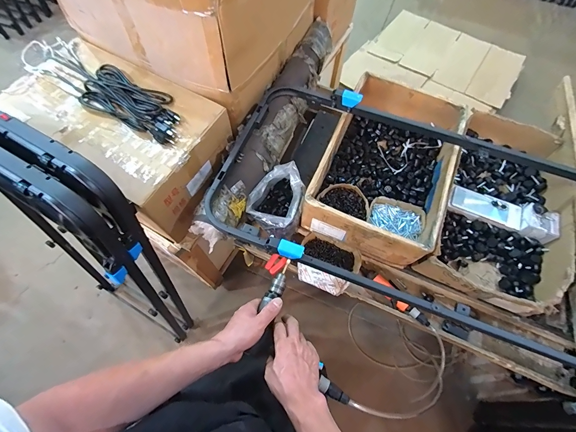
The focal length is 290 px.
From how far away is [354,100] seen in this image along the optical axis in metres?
0.809

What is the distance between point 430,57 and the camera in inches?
81.18

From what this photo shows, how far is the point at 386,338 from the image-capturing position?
138.1 cm

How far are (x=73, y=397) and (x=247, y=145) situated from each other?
24.77 inches

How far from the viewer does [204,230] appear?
0.741 meters

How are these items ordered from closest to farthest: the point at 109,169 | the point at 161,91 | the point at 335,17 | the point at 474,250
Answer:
1. the point at 109,169
2. the point at 161,91
3. the point at 474,250
4. the point at 335,17

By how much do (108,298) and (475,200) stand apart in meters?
1.662

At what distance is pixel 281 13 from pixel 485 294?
2.954 feet

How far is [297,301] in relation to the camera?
1.511m

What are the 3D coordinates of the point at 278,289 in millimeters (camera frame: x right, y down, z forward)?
(-21, 157, 619)

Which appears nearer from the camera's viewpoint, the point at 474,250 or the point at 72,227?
the point at 72,227

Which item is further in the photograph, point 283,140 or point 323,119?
point 323,119

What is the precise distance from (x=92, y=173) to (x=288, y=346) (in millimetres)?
521

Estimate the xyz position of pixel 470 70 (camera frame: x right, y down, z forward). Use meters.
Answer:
(1.268, -1.016, 2.024)

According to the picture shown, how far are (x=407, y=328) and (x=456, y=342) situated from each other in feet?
1.868

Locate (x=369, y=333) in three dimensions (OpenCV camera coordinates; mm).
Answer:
(401, 582, 1438)

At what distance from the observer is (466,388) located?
4.555 feet

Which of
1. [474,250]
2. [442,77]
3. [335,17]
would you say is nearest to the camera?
[474,250]

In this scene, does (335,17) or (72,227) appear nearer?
(72,227)

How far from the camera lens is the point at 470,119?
3.156 feet

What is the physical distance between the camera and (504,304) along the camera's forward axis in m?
0.764

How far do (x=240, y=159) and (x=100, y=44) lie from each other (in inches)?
21.88

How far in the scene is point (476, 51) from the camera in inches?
84.02
